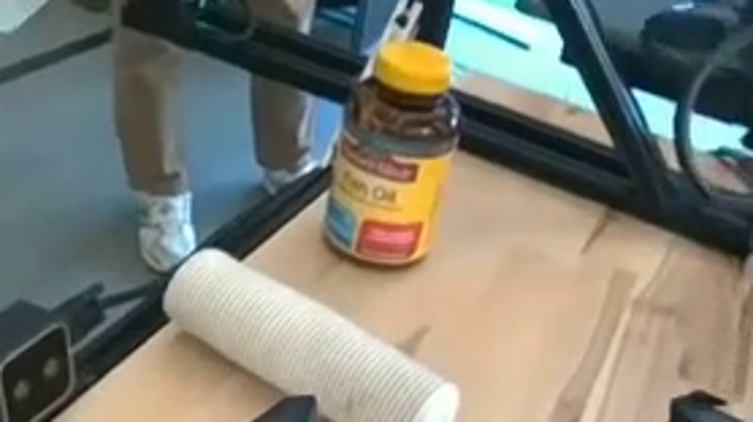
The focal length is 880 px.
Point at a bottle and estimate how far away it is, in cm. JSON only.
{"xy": [396, 142], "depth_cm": 52.4}
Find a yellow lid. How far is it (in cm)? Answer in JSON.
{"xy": [415, 71], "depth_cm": 51.5}
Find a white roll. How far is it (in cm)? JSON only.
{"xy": [264, 328], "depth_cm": 44.5}
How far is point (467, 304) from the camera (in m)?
0.562
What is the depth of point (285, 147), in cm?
195.6
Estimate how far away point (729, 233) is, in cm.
68.3
